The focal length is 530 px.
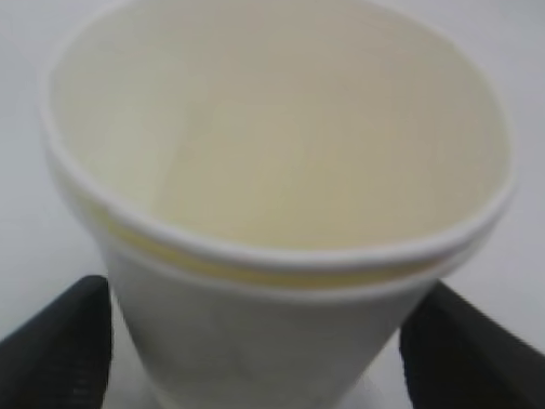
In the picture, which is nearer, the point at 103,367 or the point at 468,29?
the point at 103,367

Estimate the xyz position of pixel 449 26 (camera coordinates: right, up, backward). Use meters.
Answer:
(0.091, 0.092, -0.277)

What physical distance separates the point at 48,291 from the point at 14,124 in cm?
7.8

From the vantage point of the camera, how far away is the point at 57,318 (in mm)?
95

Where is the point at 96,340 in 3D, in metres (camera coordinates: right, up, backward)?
(-0.036, -0.027, -0.109)

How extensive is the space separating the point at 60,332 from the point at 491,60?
0.235 metres

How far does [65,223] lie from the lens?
16.4 cm

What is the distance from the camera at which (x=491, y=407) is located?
0.278 ft

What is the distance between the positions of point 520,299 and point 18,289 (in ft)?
0.469

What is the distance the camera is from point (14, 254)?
155 mm

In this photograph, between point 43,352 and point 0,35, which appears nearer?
point 43,352

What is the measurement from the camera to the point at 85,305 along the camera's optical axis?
0.102 metres

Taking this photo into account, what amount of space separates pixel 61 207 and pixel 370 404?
10.9 cm

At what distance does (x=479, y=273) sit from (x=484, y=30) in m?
0.164

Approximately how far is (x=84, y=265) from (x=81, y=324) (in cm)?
5.9

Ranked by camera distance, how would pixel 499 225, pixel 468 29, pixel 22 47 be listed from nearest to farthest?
pixel 499 225 < pixel 22 47 < pixel 468 29

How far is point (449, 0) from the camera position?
29.9cm

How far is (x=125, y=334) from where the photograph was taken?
0.142m

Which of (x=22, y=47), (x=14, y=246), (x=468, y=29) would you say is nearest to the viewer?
(x=14, y=246)

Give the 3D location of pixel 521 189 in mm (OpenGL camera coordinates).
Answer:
(88, 5, -195)

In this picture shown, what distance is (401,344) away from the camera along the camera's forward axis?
0.403 ft

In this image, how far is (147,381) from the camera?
134mm

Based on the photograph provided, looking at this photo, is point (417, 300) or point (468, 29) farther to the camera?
point (468, 29)
